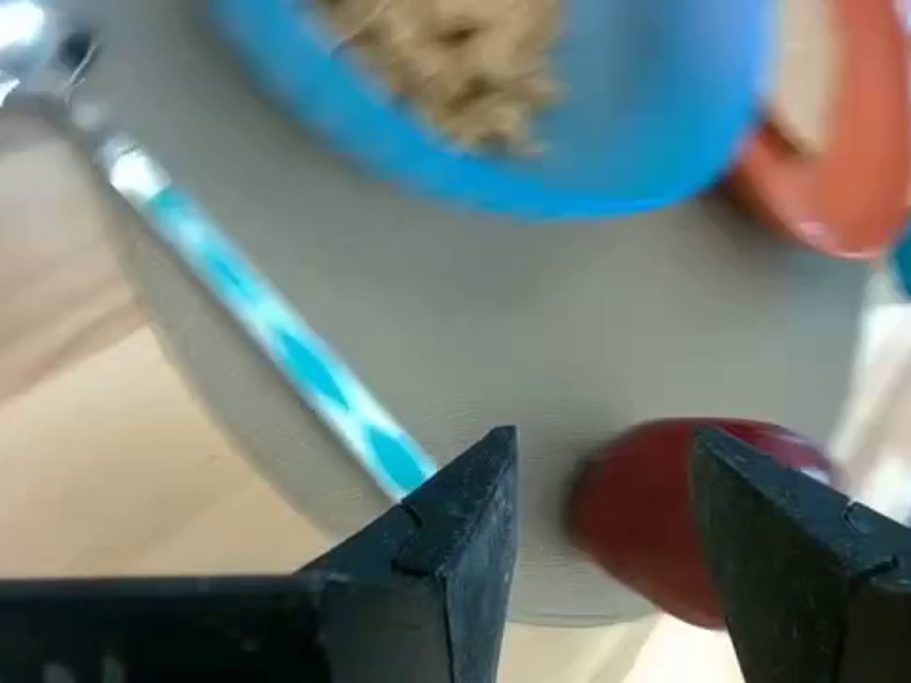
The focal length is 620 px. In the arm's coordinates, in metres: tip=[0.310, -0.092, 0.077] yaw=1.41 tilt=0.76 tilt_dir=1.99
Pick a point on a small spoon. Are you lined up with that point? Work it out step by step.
Small spoon: pixel (18, 54)
Going straight down, the gripper lands at: (395, 423)
Offset right in the picture: about -0.085 m
Offset up in the picture: about 0.083 m
Picture right, in the arm's axes = (cos(yaw), sin(yaw)) = (cos(1.41), sin(1.41)) = (0.160, 0.987)
Picture up, in the arm's axes = (-sin(yaw), cos(yaw)) = (-0.987, 0.160)
Move = offset right * picture right + offset up * picture up = -0.085 * (0.160, 0.987) + 0.083 * (-0.987, 0.160) = (-0.096, -0.071) m
Goal = tip + move = (0.310, -0.092) + (-0.096, -0.071) = (0.214, -0.163) m
Distance to move = sqrt((-0.096)^2 + (-0.071)^2) = 0.119 m
Lined up (within 0.02 m)? 0.119 >= 0.02, so no
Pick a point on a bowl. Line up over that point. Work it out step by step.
Bowl: pixel (663, 65)
Going straight down, the gripper lands at: (395, 423)
Offset right in the picture: about 0.086 m
Offset up in the picture: about 0.121 m
Picture right, in the arm's axes = (cos(yaw), sin(yaw)) = (cos(1.41), sin(1.41)) = (0.160, 0.987)
Picture up, in the arm's axes = (-sin(yaw), cos(yaw)) = (-0.987, 0.160)
Move = offset right * picture right + offset up * picture up = 0.086 * (0.160, 0.987) + 0.121 * (-0.987, 0.160) = (-0.106, 0.104) m
Goal = tip + move = (0.310, -0.092) + (-0.106, 0.104) = (0.204, 0.012) m
Distance to move = sqrt((-0.106)^2 + 0.104^2) = 0.148 m
Lined up already (within 0.02 m)? 0.148 >= 0.02, so no
